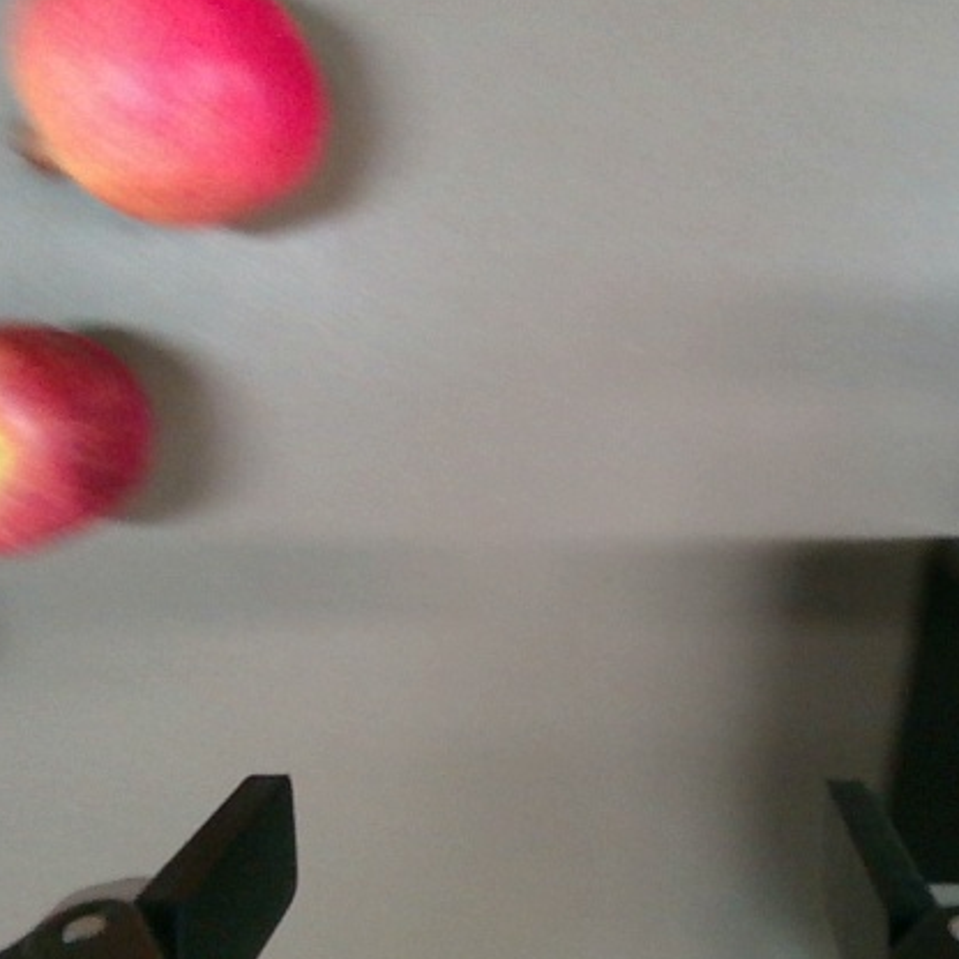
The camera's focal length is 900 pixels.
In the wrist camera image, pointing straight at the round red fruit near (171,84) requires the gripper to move up.
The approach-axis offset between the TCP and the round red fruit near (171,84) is 0.078 metres.
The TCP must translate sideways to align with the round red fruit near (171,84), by 0.104 metres left.
